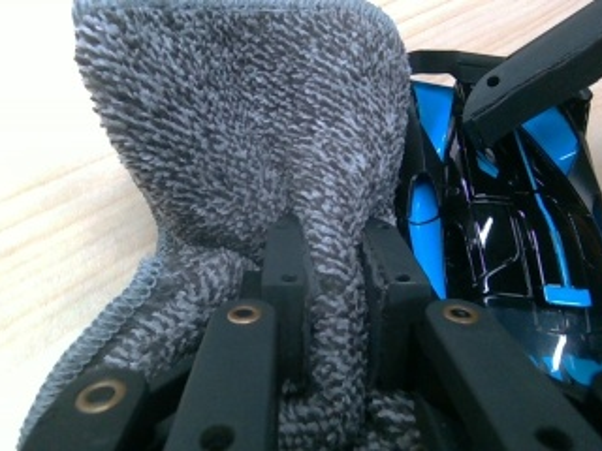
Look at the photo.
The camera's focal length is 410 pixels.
the camera and the car at pixel x=529, y=245 more than 5 cm apart?
A. Yes
B. No
Answer: A
For this image, determine the depth of the spot at x=444, y=156.
A. 12.0 cm
B. 8.1 cm
C. 3.7 cm
D. 5.5 cm
Answer: A
How far do you reckon the grey cloth at pixel x=249, y=141 is from the car at pixel x=529, y=245?
A. 14.6 cm
B. 4.0 cm
C. 7.7 cm
Answer: C
I'd like to know how much farther the spot at x=599, y=27 is than the spot at x=358, y=324 from where the camera is.
A. 3.7 cm
B. 6.9 cm
C. 2.0 cm
D. 12.8 cm
Answer: C
the depth at the grey cloth at pixel x=249, y=141?
A. 14.7 cm
B. 8.6 cm
Answer: B
Check whether the distance from the camera to the spot at x=488, y=40 exceeds 10 cm.
A. Yes
B. No
Answer: A
From the camera, how far is the spot at x=8, y=192?
A. 12.3 cm
B. 22.2 cm
Answer: A
How much distance separates the camera from the spot at x=552, y=175?
A. 6.6 cm
B. 12.3 cm
Answer: B
